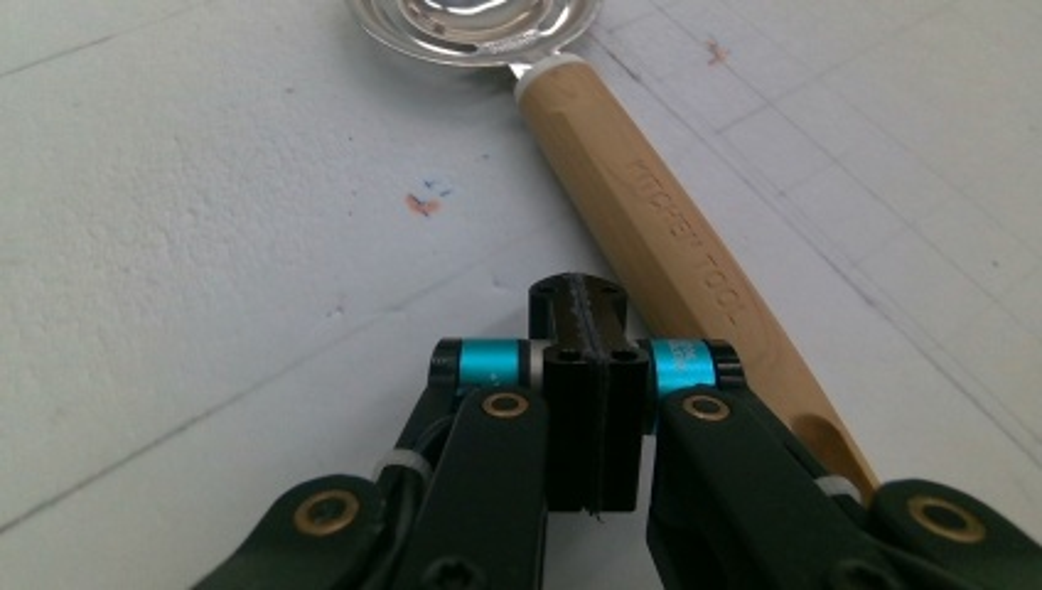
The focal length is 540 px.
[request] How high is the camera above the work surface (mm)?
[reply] The lens's height over the work surface is 107 mm.
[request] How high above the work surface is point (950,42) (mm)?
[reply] Point (950,42) is 0 mm above the work surface.
